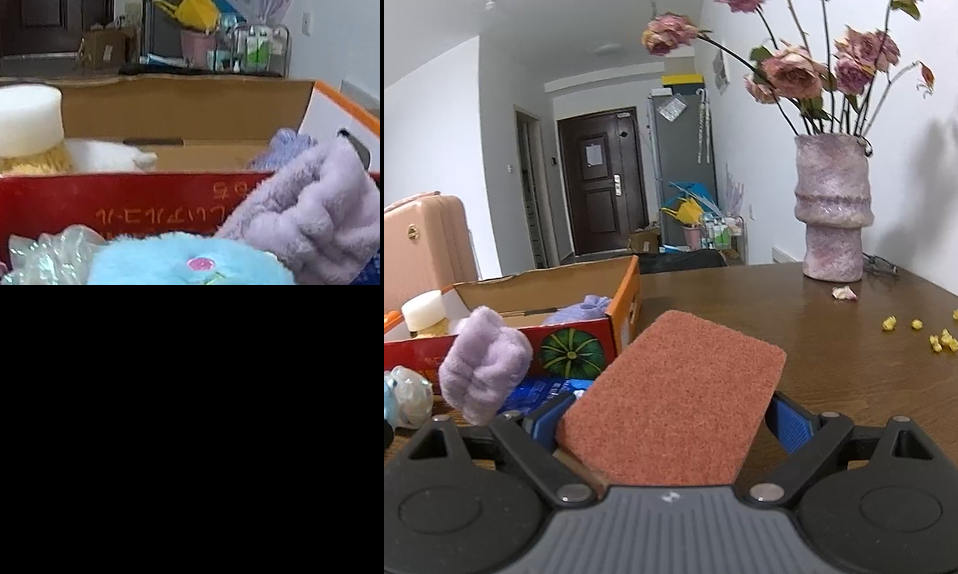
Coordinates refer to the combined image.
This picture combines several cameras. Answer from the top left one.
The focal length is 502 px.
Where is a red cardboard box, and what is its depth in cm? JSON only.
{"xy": [162, 203], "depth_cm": 26.6}
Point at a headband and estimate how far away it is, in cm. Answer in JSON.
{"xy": [316, 229], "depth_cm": 21.4}
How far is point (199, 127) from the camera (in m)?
0.482
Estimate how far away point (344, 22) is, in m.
1.477
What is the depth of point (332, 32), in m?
1.571
